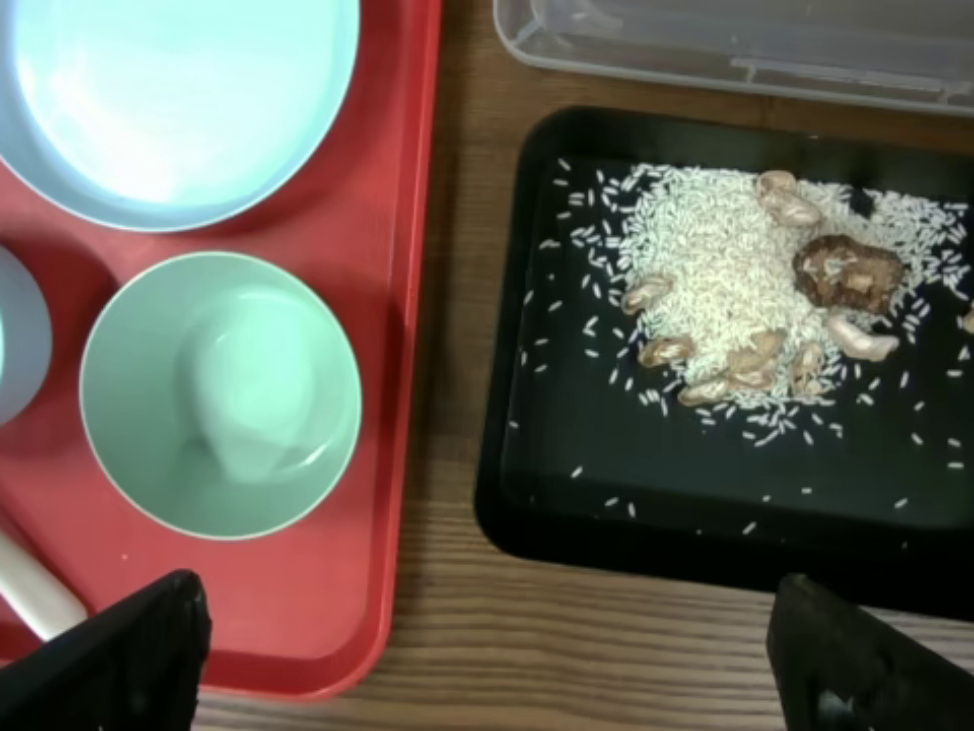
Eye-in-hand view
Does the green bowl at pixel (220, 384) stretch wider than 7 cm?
Yes
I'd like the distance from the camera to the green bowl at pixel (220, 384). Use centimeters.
31.4 cm
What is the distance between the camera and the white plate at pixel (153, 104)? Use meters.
0.302 m
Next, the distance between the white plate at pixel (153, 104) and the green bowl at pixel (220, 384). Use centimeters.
13.3 cm
